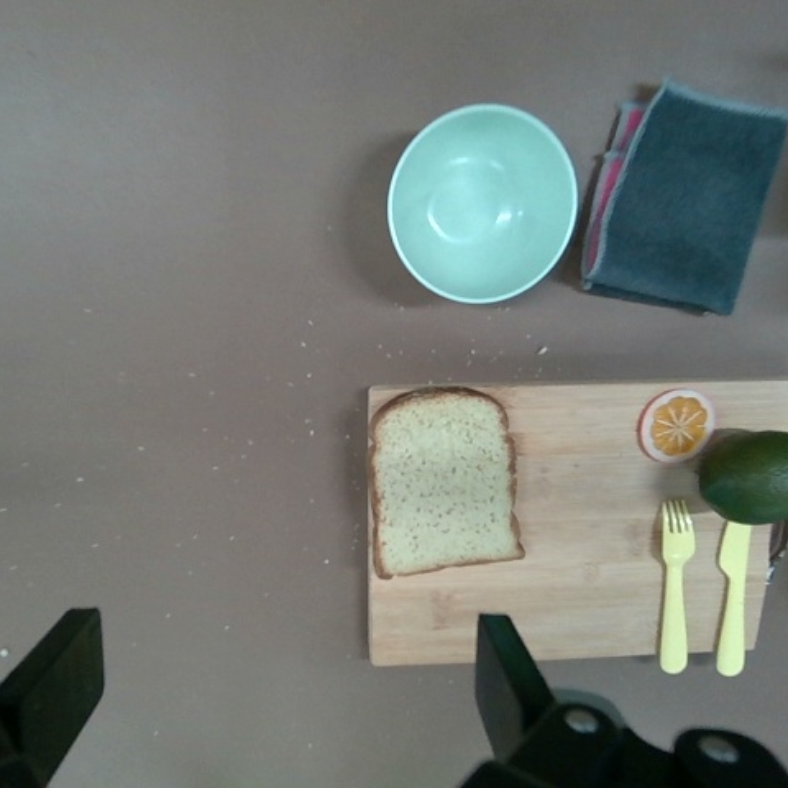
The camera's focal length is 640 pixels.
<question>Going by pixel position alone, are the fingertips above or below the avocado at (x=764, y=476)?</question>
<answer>In the picture, the fingertips are below the avocado at (x=764, y=476).</answer>
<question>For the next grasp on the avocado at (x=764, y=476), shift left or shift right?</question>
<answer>Right, I think.</answer>
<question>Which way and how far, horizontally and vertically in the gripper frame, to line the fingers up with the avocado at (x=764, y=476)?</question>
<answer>You'd move 304 millimetres to the right and 26 millimetres down.</answer>
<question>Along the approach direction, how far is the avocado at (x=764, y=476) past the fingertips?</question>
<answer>I'd say 261 millimetres.</answer>
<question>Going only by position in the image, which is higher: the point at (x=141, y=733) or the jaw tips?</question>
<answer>The jaw tips are higher in the image.</answer>
